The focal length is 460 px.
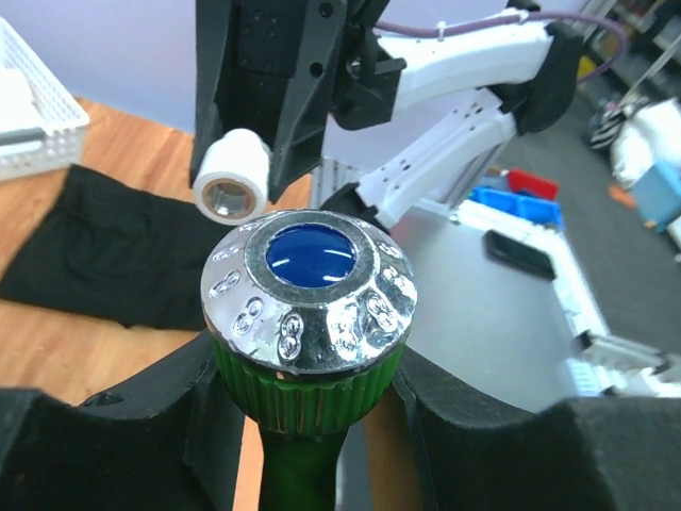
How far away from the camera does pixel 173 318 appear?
1.724 ft

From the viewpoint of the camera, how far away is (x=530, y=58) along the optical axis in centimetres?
48.1

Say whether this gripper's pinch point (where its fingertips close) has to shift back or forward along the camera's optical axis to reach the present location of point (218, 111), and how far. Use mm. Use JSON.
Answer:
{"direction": "forward", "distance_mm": 110}

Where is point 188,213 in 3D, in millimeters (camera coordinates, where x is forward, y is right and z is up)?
(609, -206, 57)

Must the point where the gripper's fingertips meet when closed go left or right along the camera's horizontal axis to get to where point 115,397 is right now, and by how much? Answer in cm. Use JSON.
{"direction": "left", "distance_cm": 2.4}

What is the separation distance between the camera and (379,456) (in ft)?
0.328

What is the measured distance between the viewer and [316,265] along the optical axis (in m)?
0.077

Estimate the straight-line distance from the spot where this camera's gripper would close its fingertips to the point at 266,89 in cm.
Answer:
19.1

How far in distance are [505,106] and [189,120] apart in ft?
1.870

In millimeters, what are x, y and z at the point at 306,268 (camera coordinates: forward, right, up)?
(77, -6, -2)

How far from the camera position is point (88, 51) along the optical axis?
2.504ft

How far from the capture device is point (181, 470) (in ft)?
0.216

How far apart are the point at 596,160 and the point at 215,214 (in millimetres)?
4559

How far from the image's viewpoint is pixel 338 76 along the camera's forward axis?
14.76 inches

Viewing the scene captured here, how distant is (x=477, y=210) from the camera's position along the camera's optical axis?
1.005 m

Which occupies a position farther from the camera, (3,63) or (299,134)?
(3,63)

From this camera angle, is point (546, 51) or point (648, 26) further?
point (648, 26)

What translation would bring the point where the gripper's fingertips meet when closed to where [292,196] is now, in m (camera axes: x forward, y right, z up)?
(0.643, -0.073, 0.122)

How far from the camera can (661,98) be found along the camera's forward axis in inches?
172.19

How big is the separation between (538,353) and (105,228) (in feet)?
2.223

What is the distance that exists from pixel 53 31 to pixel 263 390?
0.915 meters

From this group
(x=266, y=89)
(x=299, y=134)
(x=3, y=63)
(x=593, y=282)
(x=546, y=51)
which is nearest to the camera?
(x=299, y=134)

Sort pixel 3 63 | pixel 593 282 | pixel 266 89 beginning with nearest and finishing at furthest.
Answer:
pixel 266 89, pixel 3 63, pixel 593 282

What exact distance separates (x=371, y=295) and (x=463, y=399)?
0.023 m

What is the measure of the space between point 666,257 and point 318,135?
3748 mm

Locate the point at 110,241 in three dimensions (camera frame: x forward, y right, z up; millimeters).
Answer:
(547, -286, 18)
